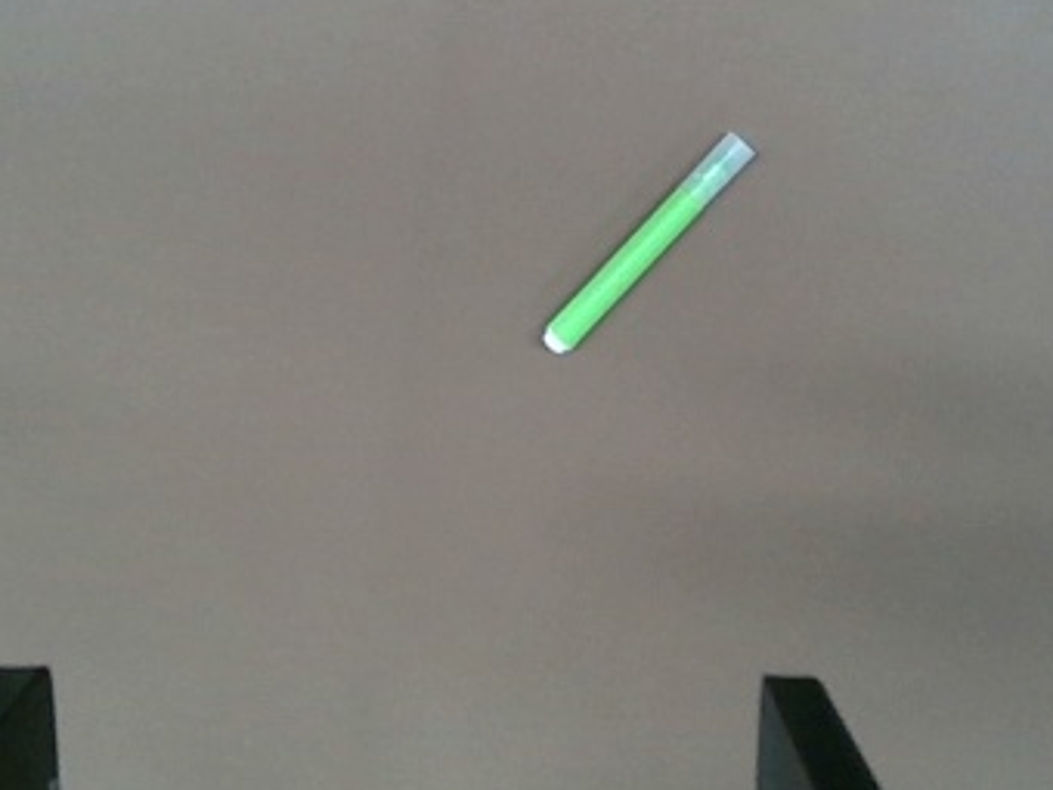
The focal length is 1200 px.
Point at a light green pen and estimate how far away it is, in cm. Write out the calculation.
Location: (645, 246)
Edges: (548, 350), (742, 141)
Span in the image = sqrt((742 - 548)**2 + (350 - 141)**2) = 285 px
Real span ~ 13.4 cm
Depth = focal length * real span / span in the image = 1200 * 13.4 / 285 = 56.4 cm
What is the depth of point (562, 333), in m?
0.575
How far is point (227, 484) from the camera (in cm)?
60.3
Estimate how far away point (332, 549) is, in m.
0.608
